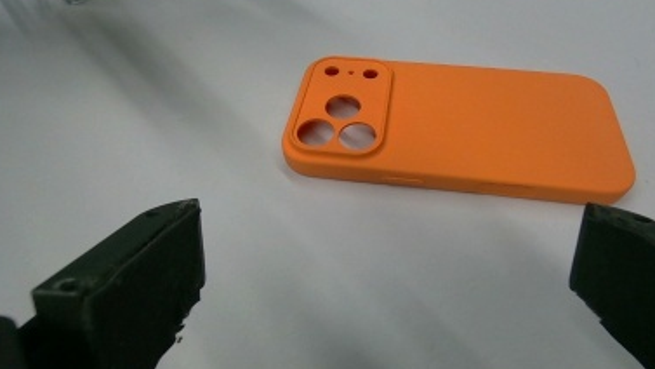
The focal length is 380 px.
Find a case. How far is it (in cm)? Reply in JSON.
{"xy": [466, 131], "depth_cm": 17.2}
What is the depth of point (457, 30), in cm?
23.8
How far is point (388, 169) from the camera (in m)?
0.161
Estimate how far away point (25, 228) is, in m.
0.166
